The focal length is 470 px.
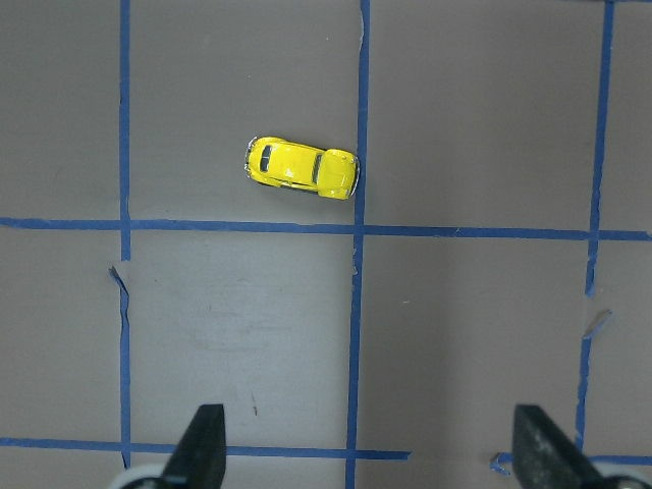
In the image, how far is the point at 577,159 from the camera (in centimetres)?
47.8

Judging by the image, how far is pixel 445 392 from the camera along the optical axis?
19.45 inches

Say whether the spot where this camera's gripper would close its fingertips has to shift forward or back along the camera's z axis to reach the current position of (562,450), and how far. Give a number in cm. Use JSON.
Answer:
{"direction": "back", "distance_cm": 4.4}

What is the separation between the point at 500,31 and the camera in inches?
18.49

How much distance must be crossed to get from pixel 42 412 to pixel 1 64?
1.189 ft

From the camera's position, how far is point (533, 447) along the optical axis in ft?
0.428

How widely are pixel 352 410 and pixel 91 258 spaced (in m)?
0.315

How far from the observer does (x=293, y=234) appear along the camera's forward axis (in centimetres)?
48.5

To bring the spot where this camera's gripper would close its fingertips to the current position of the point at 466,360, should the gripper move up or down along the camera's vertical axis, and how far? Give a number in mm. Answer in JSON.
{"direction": "down", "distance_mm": 63}

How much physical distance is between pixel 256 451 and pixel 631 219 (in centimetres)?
45.8

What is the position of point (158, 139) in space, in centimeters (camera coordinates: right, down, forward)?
(-17.5, -10.6, 47.9)

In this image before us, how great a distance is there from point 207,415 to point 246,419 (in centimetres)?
38.8

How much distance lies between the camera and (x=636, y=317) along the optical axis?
48.8 cm

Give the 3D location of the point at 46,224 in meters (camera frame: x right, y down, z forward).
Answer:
(-0.293, -0.020, 0.485)

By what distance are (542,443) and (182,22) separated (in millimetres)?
487

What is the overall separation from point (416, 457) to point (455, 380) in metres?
0.093

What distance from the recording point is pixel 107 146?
1.573 ft

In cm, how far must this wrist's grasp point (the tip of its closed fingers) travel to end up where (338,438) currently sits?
36.8

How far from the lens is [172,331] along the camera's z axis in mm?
492

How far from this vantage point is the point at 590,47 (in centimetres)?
47.0

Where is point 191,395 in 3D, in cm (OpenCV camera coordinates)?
(-14.7, 16.0, 49.6)

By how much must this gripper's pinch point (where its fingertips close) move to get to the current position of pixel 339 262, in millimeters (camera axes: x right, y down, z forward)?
(-2, -39, 325)
